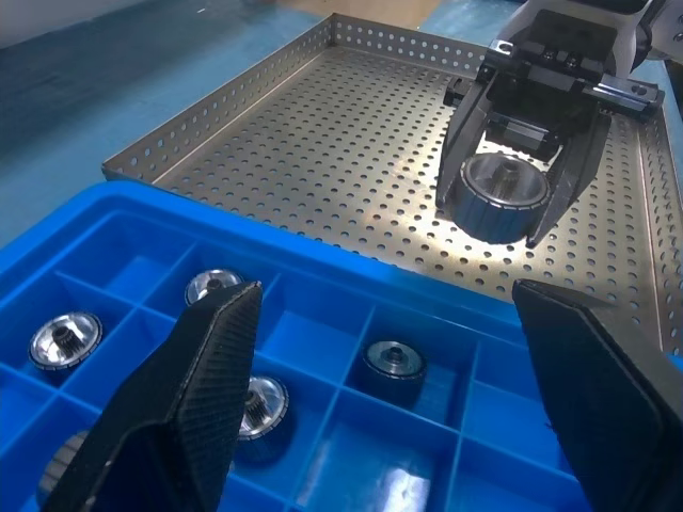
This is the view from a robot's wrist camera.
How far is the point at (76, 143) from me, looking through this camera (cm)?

Roughly 37.7 centimeters.

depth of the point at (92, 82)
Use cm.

Roughly 45.7 centimeters.

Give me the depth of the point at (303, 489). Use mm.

Roughly 184 millimeters.

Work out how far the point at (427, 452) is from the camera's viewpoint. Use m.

Roughly 0.191 meters.

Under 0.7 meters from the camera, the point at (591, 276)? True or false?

True.

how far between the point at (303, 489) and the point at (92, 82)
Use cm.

Roughly 48.4 centimeters.

